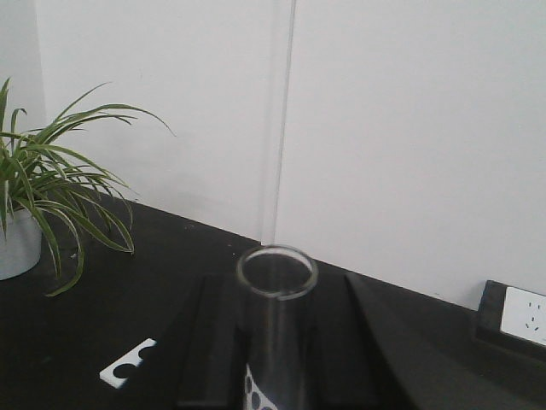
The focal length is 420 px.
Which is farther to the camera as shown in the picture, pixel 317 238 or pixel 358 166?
pixel 317 238

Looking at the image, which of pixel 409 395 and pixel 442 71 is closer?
pixel 409 395

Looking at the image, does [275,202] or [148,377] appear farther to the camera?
[275,202]

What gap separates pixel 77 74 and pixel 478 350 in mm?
1075

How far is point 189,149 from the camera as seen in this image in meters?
0.98

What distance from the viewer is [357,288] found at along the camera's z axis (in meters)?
0.10

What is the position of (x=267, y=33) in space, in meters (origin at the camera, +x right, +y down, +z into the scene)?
(-0.007, -0.305, 0.820)

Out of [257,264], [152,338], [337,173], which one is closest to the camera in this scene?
[257,264]

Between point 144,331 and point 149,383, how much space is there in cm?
62.1

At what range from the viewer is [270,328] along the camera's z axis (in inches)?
3.60

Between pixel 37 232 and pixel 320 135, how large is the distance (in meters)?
0.55

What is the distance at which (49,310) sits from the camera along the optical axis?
0.67 m

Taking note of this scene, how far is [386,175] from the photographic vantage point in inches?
31.02

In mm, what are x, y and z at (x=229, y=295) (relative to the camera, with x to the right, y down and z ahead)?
(-10, 25, 101)

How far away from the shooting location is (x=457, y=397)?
6.4 cm

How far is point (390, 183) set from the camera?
789mm

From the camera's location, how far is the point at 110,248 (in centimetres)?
87.6

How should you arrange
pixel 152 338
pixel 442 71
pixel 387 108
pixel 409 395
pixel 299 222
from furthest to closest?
pixel 299 222, pixel 387 108, pixel 442 71, pixel 152 338, pixel 409 395

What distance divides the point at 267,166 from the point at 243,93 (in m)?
0.16

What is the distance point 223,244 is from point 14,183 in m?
0.41

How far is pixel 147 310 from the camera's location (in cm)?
69.2

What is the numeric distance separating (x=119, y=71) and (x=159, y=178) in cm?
27.3

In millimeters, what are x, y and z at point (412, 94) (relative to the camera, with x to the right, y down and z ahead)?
(243, -167, 730)
